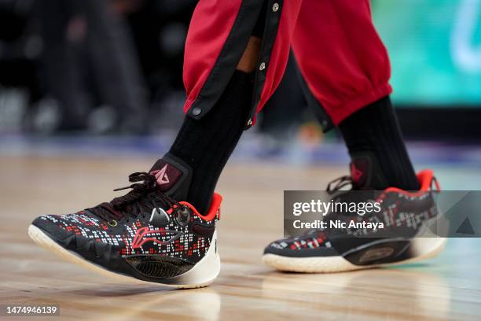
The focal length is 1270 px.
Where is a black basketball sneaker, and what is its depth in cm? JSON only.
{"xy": [141, 231], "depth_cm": 195.9}
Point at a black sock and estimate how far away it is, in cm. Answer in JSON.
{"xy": [213, 139], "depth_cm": 200.6}
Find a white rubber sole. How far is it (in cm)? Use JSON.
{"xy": [178, 282], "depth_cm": 199.9}
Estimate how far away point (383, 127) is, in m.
2.30
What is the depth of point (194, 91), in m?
1.97
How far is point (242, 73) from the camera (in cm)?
199.4
